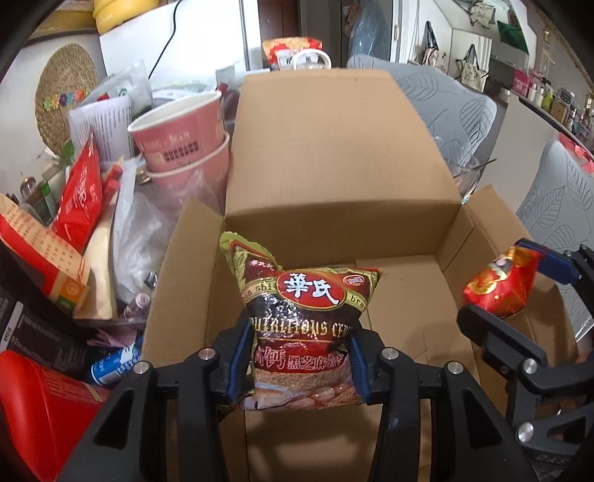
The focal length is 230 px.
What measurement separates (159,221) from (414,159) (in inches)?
9.12

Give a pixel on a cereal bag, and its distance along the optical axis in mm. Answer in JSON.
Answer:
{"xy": [303, 322], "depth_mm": 75}

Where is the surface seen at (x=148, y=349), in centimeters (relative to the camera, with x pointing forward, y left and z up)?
(8.2, 6.8, -4.6)

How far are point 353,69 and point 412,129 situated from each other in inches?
5.80

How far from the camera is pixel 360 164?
7.64 inches

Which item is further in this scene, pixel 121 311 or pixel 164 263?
pixel 121 311

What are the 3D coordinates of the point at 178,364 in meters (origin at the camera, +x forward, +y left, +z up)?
(0.070, 0.045, -0.043)

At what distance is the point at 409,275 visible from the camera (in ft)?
0.752

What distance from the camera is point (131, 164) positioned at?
0.155 meters

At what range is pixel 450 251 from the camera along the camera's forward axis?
0.700 feet

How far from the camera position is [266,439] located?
0.138 m

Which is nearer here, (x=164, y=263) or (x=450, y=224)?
(x=164, y=263)

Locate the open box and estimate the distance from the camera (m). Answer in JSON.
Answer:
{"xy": [334, 148], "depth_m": 0.200}

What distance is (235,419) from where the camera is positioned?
130 mm

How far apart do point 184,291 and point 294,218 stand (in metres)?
0.106

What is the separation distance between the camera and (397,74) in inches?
16.00

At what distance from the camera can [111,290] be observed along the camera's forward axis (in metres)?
0.161

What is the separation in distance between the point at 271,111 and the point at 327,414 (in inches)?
11.96
